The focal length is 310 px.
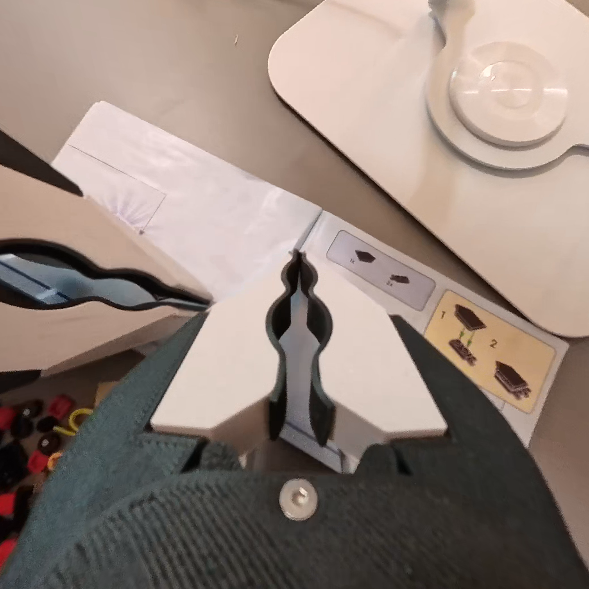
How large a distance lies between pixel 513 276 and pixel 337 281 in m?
0.10

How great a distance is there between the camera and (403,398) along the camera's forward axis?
0.231 feet

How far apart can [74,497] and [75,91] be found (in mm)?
201

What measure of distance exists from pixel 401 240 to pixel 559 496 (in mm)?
135

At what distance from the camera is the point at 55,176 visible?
103 mm

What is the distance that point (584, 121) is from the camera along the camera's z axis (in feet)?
0.53

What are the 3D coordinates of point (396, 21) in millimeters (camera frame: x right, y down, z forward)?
(60, -158, 174)

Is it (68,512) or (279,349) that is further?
(279,349)

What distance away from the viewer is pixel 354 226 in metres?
0.16

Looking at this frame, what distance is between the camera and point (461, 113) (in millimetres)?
158

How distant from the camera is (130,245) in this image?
11.8cm

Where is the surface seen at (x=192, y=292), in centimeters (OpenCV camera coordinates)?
(-4.4, -0.1, 13.9)

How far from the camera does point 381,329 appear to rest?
0.09 metres

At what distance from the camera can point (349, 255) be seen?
0.15 meters

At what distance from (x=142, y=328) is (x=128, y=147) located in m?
0.10

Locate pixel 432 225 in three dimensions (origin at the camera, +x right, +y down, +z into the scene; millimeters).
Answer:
(70, -35, 157)

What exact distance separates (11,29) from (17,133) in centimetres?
6.6

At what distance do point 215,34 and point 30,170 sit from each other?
0.459 feet

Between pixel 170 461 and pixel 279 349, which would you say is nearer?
pixel 170 461

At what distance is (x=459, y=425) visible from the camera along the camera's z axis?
0.07 metres
